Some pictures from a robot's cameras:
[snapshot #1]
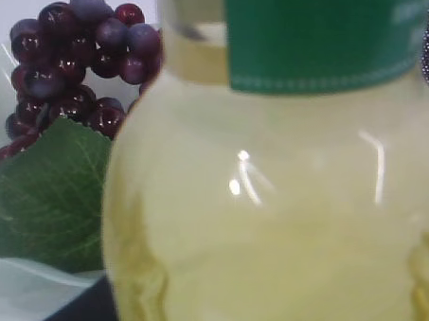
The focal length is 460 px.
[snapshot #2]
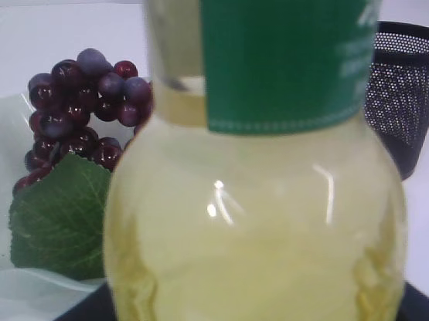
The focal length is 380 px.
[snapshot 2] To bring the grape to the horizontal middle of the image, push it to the right.
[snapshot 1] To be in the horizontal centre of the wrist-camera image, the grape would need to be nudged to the right.
